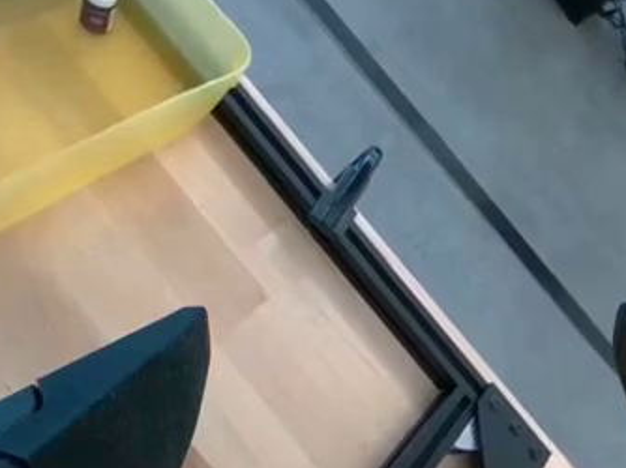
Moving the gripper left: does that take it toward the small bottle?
yes
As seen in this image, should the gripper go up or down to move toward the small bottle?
up
